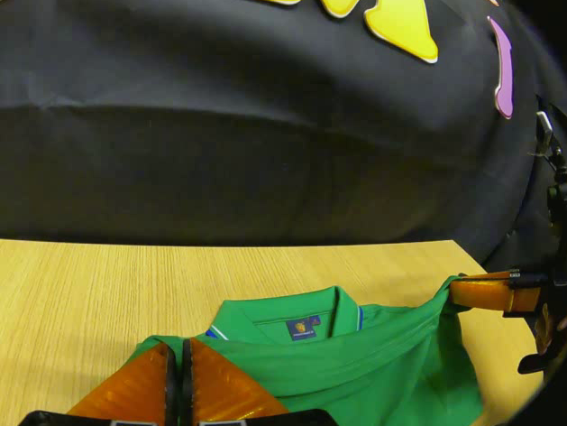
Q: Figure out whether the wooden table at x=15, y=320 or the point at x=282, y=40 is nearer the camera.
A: wooden table at x=15, y=320
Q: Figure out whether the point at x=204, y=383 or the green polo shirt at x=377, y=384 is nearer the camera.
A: point at x=204, y=383
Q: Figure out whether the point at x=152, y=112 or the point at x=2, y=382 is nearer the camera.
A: point at x=2, y=382
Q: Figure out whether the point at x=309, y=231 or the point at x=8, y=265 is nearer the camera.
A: point at x=8, y=265
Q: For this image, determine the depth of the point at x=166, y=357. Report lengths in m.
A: 0.110
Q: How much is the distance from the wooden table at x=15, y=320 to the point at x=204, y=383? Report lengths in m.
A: 0.203
